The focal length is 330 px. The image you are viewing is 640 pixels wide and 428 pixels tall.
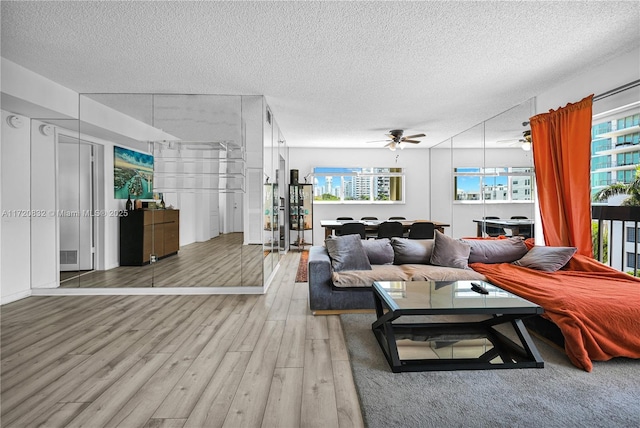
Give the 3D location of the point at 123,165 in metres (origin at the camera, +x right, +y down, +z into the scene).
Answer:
(-2.70, -0.67, 4.59)

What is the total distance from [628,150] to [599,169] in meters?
0.33

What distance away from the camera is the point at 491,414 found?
181 cm

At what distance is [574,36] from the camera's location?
2883mm

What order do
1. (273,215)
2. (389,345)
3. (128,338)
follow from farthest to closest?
(273,215)
(128,338)
(389,345)

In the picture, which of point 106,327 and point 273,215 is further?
point 273,215

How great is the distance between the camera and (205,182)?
432 cm

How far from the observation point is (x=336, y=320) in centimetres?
336

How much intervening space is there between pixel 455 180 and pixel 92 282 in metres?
7.30

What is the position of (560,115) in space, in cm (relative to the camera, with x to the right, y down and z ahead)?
(285, -117, 396)

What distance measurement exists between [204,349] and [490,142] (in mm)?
5468

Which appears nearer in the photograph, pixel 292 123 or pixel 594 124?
pixel 594 124

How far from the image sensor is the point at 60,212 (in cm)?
439

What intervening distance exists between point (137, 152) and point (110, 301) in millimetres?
1917

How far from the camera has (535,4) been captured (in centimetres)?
242

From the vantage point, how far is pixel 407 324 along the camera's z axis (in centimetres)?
297

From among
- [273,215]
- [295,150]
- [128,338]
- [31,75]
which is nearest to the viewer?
[128,338]

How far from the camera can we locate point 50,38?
114 inches

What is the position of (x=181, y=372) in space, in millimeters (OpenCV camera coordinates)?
(-948, 1085, 2289)

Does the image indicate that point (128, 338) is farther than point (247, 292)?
No

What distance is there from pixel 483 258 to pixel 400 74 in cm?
248

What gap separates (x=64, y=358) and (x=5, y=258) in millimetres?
2203

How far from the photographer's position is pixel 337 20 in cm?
262
